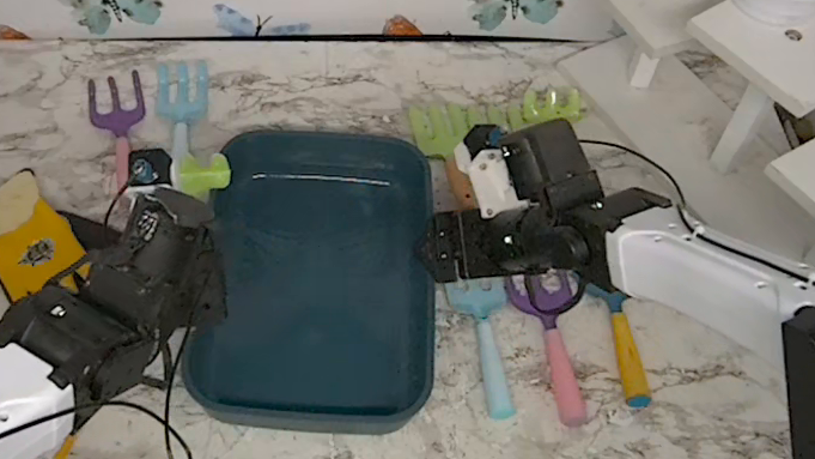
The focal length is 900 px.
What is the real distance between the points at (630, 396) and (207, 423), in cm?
43.1
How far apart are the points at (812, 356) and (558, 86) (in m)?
0.741
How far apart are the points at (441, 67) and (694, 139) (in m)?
0.335
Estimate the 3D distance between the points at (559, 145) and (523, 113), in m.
0.417
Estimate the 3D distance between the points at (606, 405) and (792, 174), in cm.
30.2
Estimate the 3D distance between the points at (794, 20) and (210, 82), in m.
0.694
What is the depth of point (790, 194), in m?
0.909
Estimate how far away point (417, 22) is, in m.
1.284
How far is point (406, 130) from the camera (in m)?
1.160
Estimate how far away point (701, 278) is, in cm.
59.5
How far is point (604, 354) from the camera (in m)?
0.958
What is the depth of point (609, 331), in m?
0.971
